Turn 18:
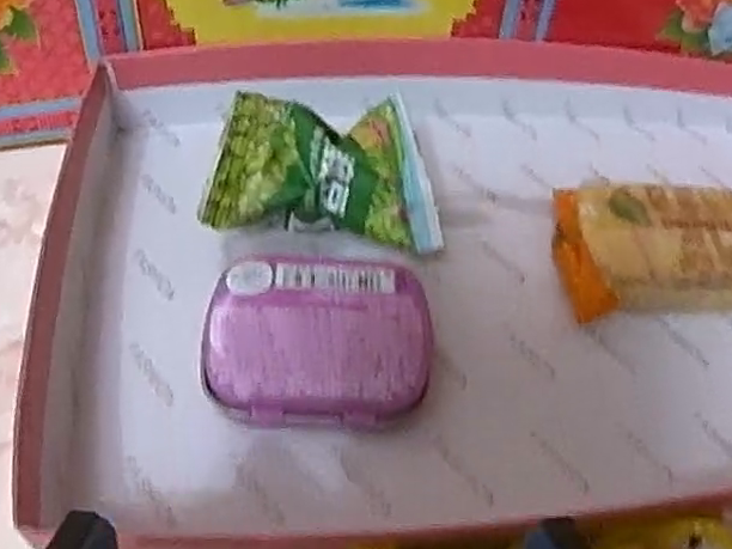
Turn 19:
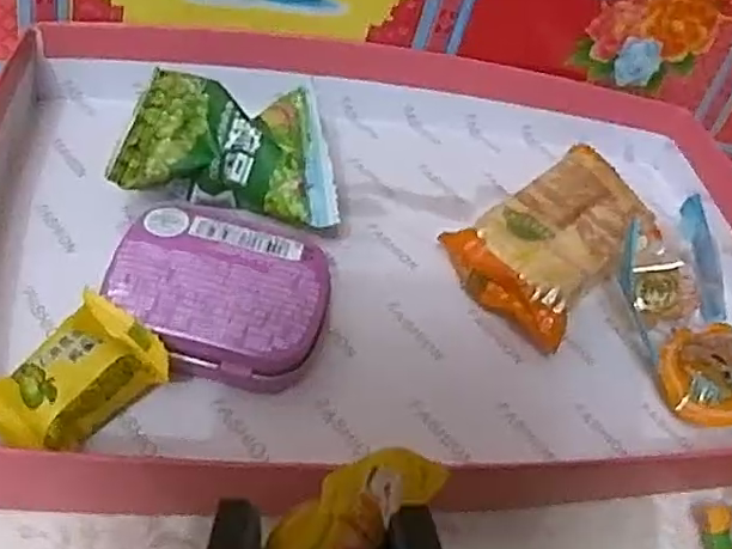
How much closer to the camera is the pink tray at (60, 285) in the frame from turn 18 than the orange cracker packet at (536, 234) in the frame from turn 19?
29mm

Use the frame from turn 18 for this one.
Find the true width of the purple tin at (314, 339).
about 59mm

